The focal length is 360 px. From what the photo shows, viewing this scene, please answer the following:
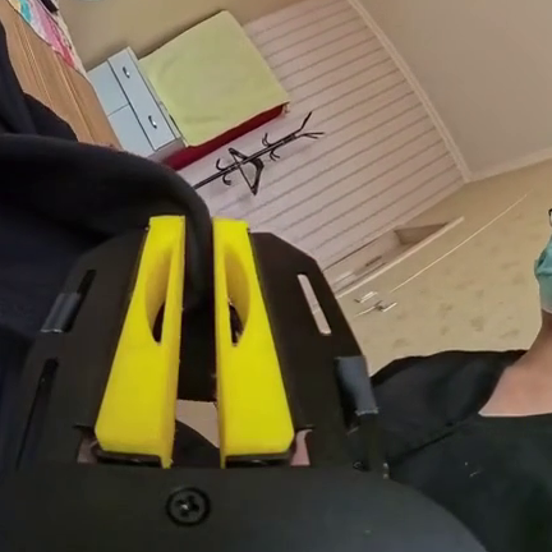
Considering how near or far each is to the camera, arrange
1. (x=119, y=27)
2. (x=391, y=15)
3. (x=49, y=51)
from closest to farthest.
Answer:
(x=49, y=51), (x=119, y=27), (x=391, y=15)

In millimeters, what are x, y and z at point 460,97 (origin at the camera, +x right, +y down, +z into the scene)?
(2173, -1898, 3521)

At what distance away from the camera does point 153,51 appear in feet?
10.33

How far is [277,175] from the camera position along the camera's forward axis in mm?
3862

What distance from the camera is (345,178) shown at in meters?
4.00

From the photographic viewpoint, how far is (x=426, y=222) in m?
3.62

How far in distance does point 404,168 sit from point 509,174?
123.5cm

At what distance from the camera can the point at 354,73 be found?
386.2cm

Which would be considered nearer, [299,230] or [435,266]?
[435,266]

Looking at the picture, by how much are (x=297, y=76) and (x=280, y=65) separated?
22.6 cm

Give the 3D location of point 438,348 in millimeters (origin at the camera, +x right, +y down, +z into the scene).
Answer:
(671, 303, 1417)

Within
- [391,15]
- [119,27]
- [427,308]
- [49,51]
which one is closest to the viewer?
[49,51]

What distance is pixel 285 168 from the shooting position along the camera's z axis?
3.86 metres

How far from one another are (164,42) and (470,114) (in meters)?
3.49

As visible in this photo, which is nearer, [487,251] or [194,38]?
[487,251]

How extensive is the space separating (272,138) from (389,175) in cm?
145.2

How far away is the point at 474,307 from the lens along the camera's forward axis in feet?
5.08

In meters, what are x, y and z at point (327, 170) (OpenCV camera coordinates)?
(0.608, -1.167, 3.955)

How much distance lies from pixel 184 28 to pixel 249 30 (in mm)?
871

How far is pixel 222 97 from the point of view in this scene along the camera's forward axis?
10.772ft

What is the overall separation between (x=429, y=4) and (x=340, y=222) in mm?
2599

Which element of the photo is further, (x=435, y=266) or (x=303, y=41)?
(x=303, y=41)

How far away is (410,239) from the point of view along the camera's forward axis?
383.3 cm
